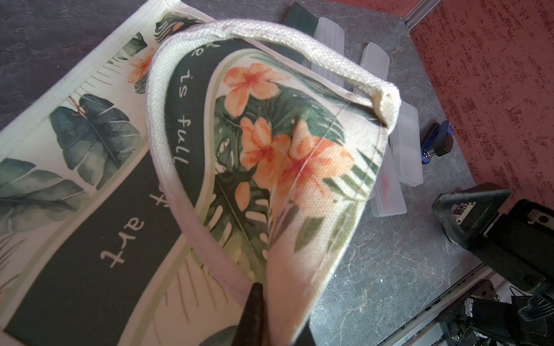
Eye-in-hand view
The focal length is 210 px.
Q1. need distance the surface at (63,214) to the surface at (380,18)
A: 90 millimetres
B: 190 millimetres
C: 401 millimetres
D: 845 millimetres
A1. D

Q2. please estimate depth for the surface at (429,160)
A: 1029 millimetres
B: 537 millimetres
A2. B

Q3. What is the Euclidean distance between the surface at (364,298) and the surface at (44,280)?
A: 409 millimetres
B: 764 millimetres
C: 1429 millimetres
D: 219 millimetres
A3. A

